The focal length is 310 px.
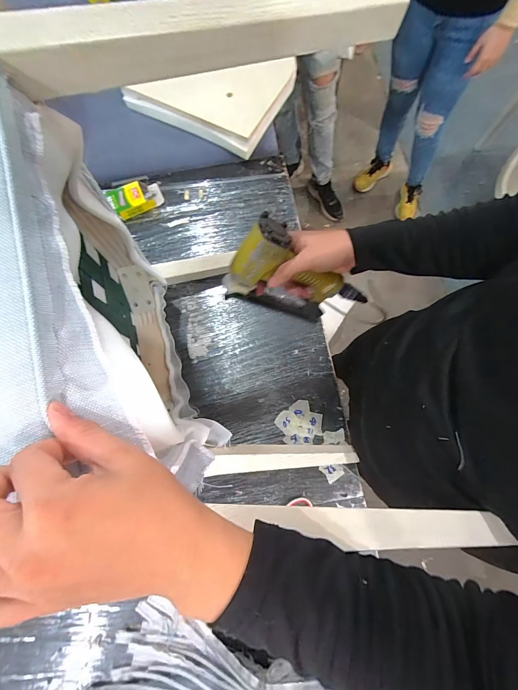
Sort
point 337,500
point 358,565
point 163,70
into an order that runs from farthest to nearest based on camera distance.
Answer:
point 337,500 → point 163,70 → point 358,565

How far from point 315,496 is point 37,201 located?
0.675 m

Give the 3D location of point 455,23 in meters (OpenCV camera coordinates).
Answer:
(0.677, -1.108, 1.057)

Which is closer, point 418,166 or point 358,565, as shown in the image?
point 358,565

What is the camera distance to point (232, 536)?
0.673 feet

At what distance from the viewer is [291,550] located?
0.221 meters

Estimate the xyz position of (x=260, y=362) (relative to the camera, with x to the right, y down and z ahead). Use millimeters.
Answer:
(5, 43, 745)

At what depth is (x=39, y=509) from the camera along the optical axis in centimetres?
16.2

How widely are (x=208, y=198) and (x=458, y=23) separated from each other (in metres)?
1.089

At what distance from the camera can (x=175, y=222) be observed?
85.2 cm

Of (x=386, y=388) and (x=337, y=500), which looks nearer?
(x=386, y=388)

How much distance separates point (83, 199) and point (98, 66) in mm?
172

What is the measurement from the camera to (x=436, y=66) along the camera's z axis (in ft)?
3.699

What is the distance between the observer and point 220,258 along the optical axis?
0.753 metres

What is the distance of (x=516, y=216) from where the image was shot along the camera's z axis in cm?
35.0

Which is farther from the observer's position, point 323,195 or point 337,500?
point 323,195

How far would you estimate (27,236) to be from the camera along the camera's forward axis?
24.1 cm

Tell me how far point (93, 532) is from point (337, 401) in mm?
607

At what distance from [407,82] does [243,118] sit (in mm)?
901

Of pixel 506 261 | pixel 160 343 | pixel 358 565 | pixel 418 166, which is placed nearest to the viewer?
pixel 358 565

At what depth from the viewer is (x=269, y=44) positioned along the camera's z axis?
0.956 ft

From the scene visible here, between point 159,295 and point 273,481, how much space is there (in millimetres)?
498

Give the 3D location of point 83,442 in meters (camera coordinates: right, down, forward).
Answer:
(-0.119, 0.067, 0.209)
